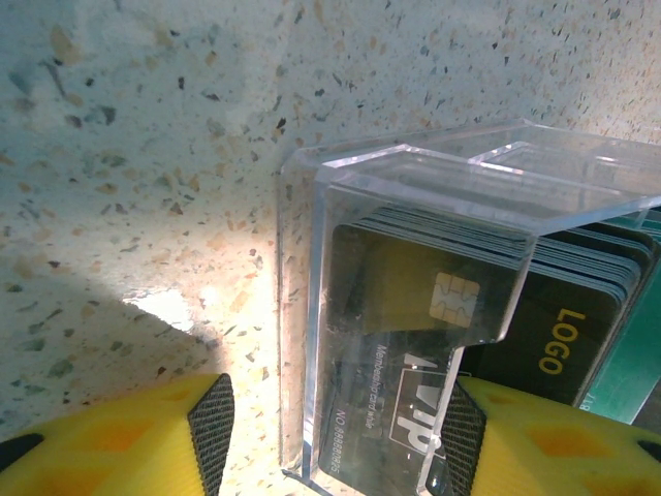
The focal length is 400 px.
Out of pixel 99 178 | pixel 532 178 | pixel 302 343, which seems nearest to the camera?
pixel 99 178

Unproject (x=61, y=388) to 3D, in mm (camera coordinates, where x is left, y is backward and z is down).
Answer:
(49, -72, 26)

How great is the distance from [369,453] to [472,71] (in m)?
0.106

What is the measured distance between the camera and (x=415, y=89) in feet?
0.322

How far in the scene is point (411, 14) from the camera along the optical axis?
88 millimetres

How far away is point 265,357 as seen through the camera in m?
0.103

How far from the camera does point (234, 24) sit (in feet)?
0.216

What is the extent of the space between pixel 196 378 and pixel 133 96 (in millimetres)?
56

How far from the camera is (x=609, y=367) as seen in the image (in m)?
0.098

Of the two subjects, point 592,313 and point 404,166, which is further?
point 404,166

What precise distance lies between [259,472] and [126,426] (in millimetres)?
70

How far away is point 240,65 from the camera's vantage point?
0.069 m

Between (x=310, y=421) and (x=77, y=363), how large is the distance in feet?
0.219

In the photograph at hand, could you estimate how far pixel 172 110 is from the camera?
0.065 m

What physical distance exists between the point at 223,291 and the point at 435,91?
2.85 inches

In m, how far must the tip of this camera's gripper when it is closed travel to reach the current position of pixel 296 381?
0.026

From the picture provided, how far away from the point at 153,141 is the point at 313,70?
0.110 ft

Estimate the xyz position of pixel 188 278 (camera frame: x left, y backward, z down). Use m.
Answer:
(0.028, -0.080, 0.006)

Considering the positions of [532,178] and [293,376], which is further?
[293,376]

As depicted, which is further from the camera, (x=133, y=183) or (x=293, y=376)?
(x=293, y=376)

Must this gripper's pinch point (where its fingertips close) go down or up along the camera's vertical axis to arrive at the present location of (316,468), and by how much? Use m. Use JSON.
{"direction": "down", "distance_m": 0.036}

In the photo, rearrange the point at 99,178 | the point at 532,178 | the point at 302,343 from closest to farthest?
the point at 99,178, the point at 532,178, the point at 302,343

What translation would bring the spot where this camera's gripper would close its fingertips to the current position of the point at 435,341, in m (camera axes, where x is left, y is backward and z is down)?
(-0.020, 0.013, -0.015)

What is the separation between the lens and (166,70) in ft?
0.204

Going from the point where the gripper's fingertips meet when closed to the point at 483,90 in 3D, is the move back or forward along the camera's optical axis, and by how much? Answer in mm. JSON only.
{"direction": "forward", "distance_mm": 23}

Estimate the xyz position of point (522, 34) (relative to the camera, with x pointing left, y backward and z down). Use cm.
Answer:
(-5.6, -11.6, -6.2)

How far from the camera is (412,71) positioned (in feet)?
0.312
